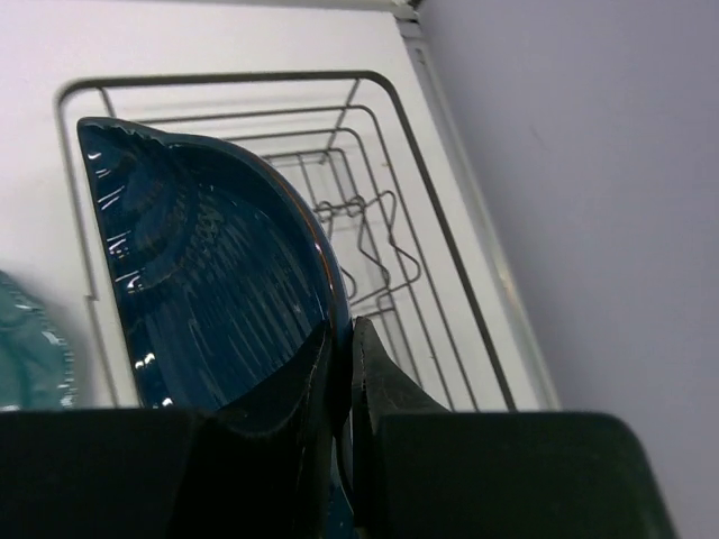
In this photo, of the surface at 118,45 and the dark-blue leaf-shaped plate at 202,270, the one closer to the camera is the dark-blue leaf-shaped plate at 202,270.
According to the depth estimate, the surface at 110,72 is 15.9 inches from the camera.
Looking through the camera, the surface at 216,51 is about 17.8 inches away.
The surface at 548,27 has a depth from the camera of 17.4 inches.
